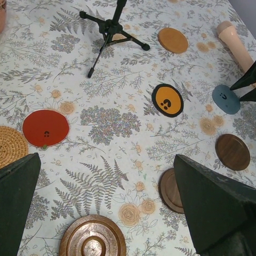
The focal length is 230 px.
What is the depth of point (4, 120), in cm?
42.3
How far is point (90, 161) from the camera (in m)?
0.434
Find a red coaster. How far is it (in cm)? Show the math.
Position in the image: (45, 128)
Edges: (22, 128), (69, 128)
Size in the image = 69 − 22 = 47 px
True size ≈ 8.7 cm
Distance = focal length × true size ÷ size in the image = 230 × 8.7 ÷ 47 = 42.6 cm
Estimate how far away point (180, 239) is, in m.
0.419
